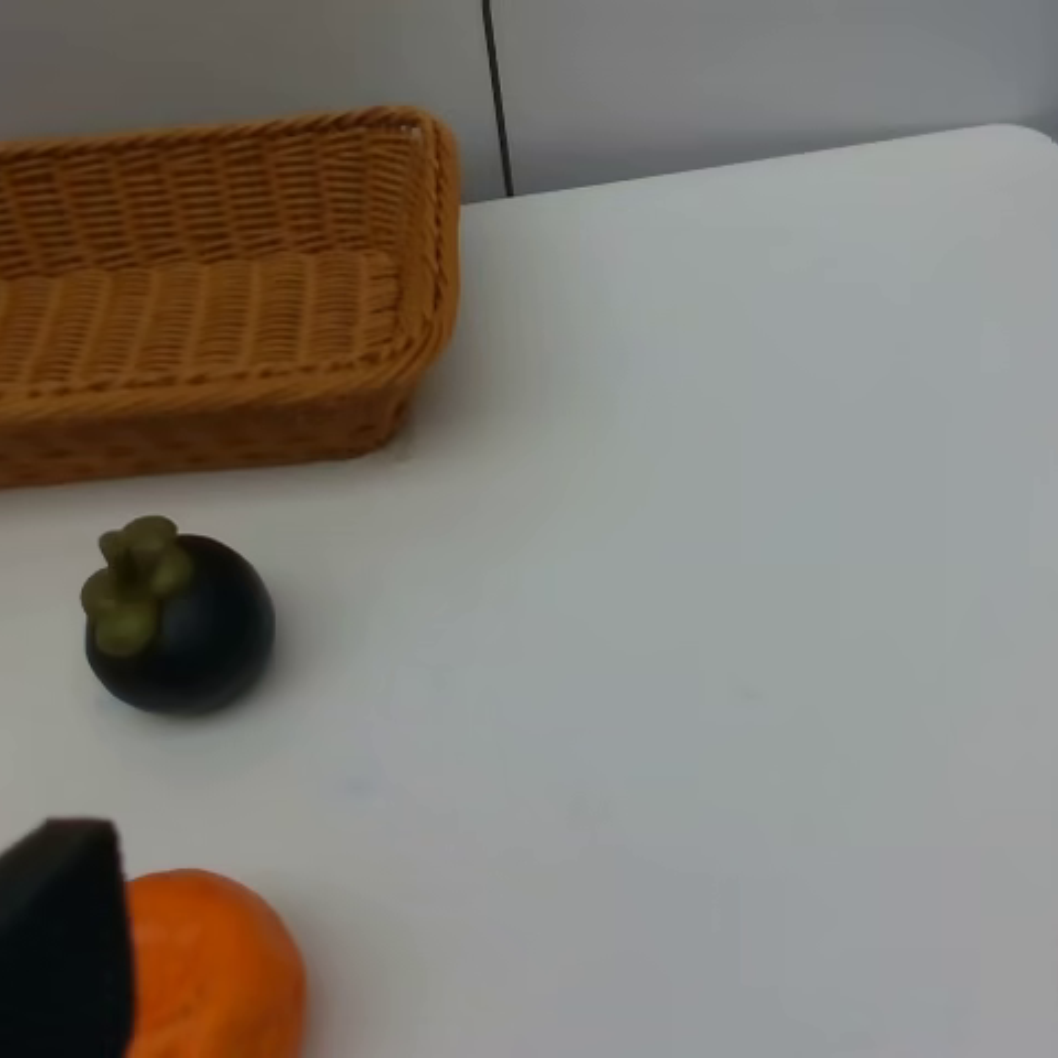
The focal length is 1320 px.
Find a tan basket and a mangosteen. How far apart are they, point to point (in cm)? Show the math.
Tan basket: at (188, 298), depth ≈ 64.3 cm
Mangosteen: at (177, 607), depth ≈ 44.3 cm
Gap across the image ≈ 14.7 cm
Depth gap = 64.3 - 44.3 = 20.0 cm
Straight-line distance = √(gap across the image² + depth gap²) = √(14.7² + 20.0²) = 24.8 cm
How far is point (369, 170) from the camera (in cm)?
63.8
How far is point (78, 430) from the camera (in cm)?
52.5
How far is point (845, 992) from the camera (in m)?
0.39
